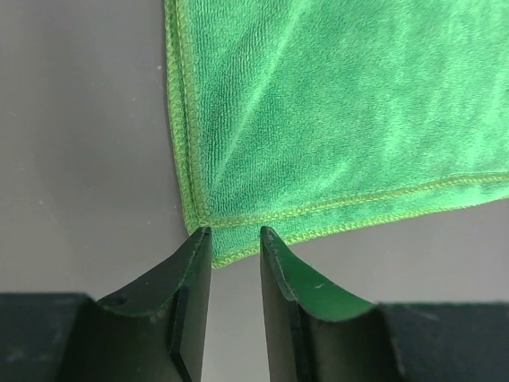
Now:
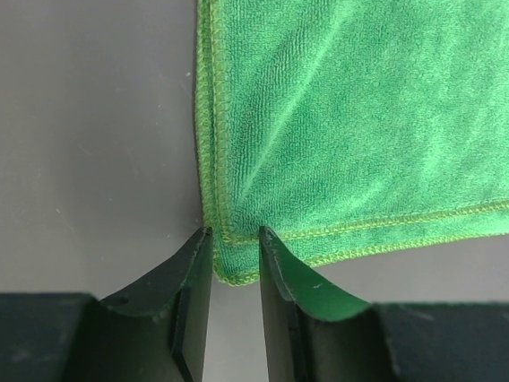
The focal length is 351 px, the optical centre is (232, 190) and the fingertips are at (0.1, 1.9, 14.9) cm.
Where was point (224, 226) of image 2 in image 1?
[201, 210]
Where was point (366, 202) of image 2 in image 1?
[333, 182]
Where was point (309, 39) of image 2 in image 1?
[270, 30]
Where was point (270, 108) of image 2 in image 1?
[237, 97]
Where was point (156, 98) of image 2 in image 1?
[130, 92]
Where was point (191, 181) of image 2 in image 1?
[167, 169]
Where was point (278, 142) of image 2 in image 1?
[247, 128]
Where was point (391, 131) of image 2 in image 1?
[353, 114]
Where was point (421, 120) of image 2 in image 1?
[381, 103]
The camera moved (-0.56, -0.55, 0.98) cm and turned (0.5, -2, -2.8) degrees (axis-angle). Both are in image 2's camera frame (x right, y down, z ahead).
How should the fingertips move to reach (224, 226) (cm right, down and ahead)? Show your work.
Same point in image 1: (201, 210)
Lens distortion: small
With the camera's turn undone = (201, 210) rotated by (-0.5, 2, 2.8) degrees = (212, 212)
Parallax in y = 212 - 226 = -14 px
Pixels from centre = 212 - 190 = 22 px
Depth = (focal length × move down - pixels from centre × move ahead) / parallax = (351 × (-0.55) - 22 × 0.98) / (-14) = (-193.05 - 21.56) / (-14) = -214.61 / (-14) = 15.3 cm
Right of the camera = (x - centre x) × depth / focal length = (224 - 232) × 15.3 / 351 = -0.3 cm
Down from the camera = (y - centre y) × depth / focal length = (226 - 190) × 15.3 / 351 = 1.6 cm
From the fingertips = (right, down, depth) - fingertips = (-0.3, 1.6, 15.3) - (0.1, 1.9, 14.9) = (-0.4, -0.3, 0.4) cm
Between the fingers? maybe
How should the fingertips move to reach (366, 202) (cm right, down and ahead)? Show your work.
Same point in image 1: (333, 182)
Lens distortion: small
With the camera's turn undone = (333, 182) rotated by (-0.5, 2, 2.8) degrees = (347, 190)
Parallax in x = 347 - 366 = -19 px
Pixels from centre = 347 - 232 = 115 px
Depth = (focal length × move right - pixels from centre × move ahead) / parallax = (351 × (-0.56) - 115 × 0.98) / (-19) = (-196.56 - 112.7) / (-19) = -309.26 / (-19) = 16.3 cm
Right of the camera = (x - centre x) × depth / focal length = (366 - 232) × 16.3 / 351 = 6.2 cm
Down from the camera = (y - centre y) × depth / focal length = (202 - 190) × 16.3 / 351 = 0.6 cm
From the fingertips = (right, down, depth) - fingertips = (6.2, 0.6, 16.3) - (0.1, 1.9, 14.9) = (6.1, -1.3, 1.4) cm
Between the fingers? no
